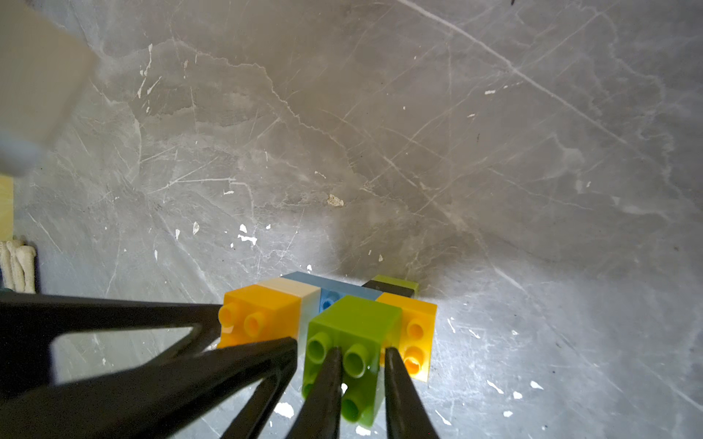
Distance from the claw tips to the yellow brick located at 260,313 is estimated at 4 centimeters.
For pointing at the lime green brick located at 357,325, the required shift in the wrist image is up.
